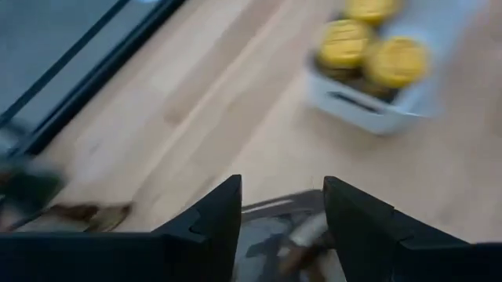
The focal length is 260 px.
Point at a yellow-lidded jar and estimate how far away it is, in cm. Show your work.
Location: (369, 11)
Edge pixels: (345, 12), (394, 12)
Size in the image = 394 - 345 = 49 px
Real size: about 4.7 cm
Depth = focal length * real size / size in the image = 260 * 4.7 / 49 = 24.9 cm
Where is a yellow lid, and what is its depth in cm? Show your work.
Location: (347, 35)
Edge pixels: (324, 38), (364, 50)
Size in the image = sqrt((364 - 324)^2 + (50 - 38)^2) = 42 px
Real size: about 3.9 cm
Depth = focal length * real size / size in the image = 260 * 3.9 / 42 = 24.1 cm
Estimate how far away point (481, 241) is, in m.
0.276
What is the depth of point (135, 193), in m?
0.329
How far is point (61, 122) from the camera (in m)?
0.369
